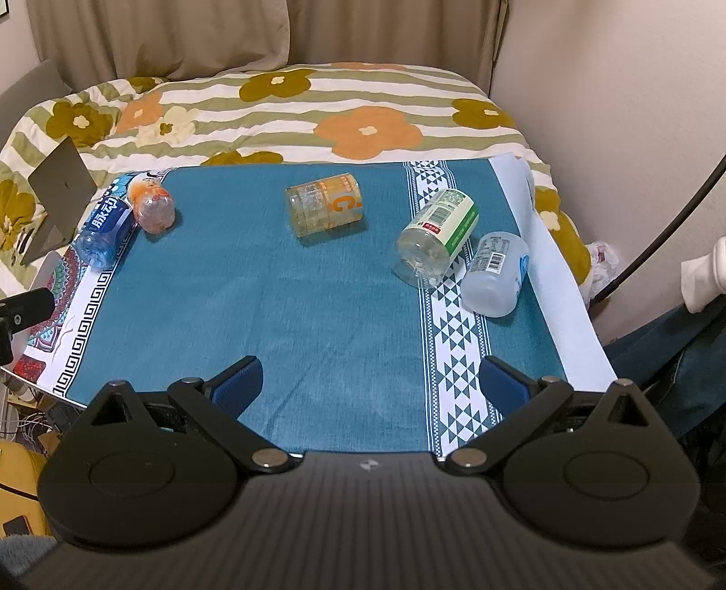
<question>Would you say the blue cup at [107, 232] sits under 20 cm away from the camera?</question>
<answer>nope</answer>
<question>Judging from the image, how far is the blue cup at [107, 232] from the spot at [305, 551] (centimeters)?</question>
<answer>Looks like 44.6 cm.</answer>
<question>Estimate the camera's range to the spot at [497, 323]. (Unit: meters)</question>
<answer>Approximately 0.337 m.</answer>
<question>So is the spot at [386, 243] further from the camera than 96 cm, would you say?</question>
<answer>nope</answer>
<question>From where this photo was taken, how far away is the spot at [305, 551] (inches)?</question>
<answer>The camera is 1.4 in from the spot at [305, 551].</answer>
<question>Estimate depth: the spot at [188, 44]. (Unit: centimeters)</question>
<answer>Roughly 106.3 cm.</answer>
